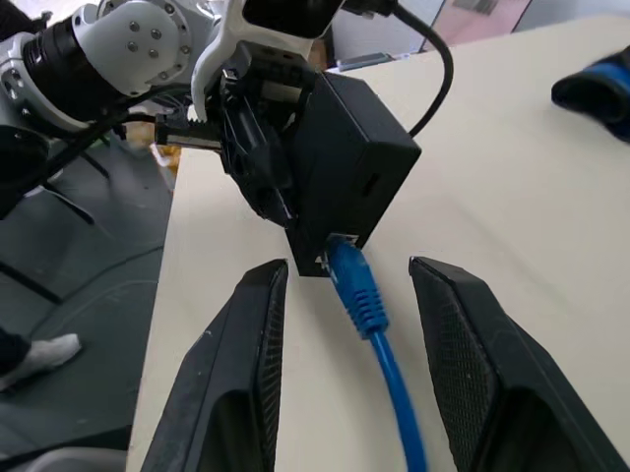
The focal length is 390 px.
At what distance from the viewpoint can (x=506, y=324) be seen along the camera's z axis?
0.067 m

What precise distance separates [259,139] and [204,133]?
6.1 cm

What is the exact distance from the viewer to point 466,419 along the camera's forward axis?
6.7 centimetres

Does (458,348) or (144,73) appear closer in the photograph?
(458,348)

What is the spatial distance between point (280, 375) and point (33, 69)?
24.9 cm

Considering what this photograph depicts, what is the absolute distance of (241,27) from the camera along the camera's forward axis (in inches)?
6.66

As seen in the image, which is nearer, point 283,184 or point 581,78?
point 283,184

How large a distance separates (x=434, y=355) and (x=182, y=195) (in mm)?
365

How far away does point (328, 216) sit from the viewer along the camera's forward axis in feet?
0.386

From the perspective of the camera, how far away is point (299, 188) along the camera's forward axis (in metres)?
0.134

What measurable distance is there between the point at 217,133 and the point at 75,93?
0.358 ft

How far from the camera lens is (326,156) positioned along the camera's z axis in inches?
4.66

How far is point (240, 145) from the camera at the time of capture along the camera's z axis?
15.1 cm

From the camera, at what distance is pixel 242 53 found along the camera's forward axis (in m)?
0.165

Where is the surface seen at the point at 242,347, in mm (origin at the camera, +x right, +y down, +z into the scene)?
(-11, 18, 64)

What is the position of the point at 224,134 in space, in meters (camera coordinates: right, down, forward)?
(-0.039, -0.048, 0.179)

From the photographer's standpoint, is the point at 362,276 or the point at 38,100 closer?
the point at 362,276

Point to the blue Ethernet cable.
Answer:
[366,304]
